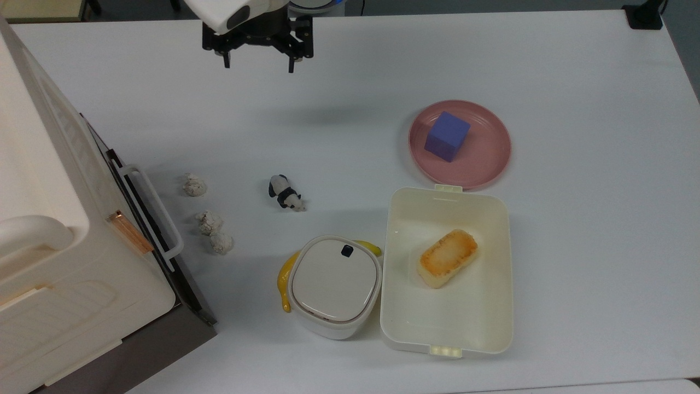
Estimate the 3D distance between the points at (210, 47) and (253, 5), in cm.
16.0
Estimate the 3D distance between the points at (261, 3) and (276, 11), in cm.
4.5
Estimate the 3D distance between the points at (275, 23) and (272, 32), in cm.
1.5
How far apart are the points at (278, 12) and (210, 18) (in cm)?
9.4
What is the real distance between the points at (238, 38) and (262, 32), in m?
0.059
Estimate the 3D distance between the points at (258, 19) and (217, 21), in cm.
7.3
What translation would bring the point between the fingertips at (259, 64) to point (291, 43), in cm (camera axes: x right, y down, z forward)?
5.3, -2.0, -3.4
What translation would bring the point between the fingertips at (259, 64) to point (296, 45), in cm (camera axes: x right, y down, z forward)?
6.0, -1.7, -3.8
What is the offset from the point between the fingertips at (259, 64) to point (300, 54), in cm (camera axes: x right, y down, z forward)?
6.5, -0.5, -3.4
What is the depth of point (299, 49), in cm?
69.1
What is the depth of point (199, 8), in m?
0.523
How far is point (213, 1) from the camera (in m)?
0.522
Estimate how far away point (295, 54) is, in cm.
68.9
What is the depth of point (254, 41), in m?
0.663
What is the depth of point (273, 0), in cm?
54.9
